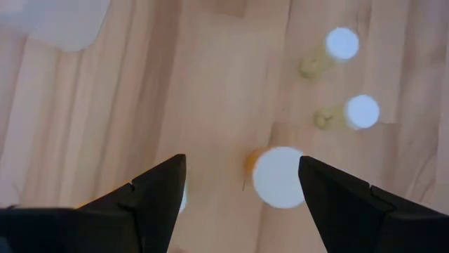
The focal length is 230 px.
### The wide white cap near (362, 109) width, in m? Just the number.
0.028

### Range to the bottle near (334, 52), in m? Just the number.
0.181

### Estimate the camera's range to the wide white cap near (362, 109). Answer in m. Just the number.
0.180

